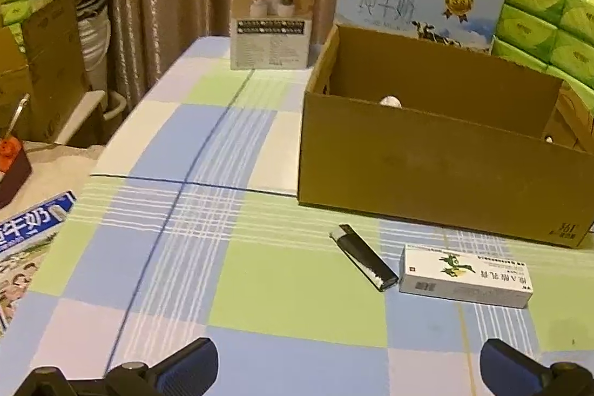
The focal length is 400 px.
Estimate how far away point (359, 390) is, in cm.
29.1
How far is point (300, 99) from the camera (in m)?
0.57
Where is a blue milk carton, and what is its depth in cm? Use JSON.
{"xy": [415, 9], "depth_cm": 58.1}
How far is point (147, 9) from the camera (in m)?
1.27
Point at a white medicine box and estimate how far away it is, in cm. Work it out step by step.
Pixel: (465, 275)
Edge pixels: (463, 301), (470, 253)
Size in pixels = √((470 - 463)² + (301 - 253)²) = 49 px
True size ≈ 4.5 cm
Depth = focal length × true size / size in pixels = 400 × 4.5 / 49 = 36.7 cm
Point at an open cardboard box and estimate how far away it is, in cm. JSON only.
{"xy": [447, 182], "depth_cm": 38.3}
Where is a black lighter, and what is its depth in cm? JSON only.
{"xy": [362, 266], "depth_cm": 37.0}
